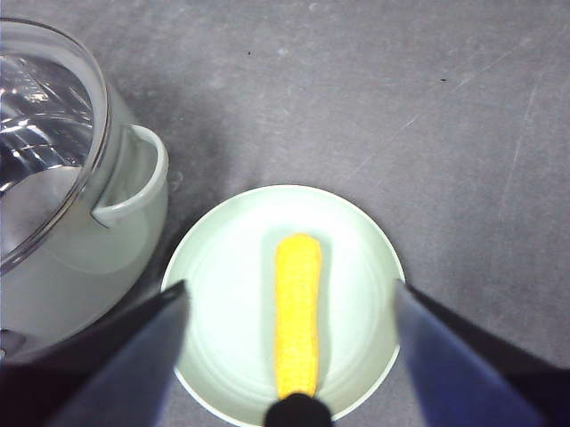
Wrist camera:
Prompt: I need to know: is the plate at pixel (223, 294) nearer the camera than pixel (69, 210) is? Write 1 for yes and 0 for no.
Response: 0

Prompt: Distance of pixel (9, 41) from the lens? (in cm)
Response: around 32.8 cm

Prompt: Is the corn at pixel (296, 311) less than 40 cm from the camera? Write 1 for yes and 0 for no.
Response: 1

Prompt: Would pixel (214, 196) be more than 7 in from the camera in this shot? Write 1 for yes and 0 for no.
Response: 1

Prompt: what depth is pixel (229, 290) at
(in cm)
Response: around 35.3 cm

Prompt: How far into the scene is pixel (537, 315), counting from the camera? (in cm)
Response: around 33.3 cm

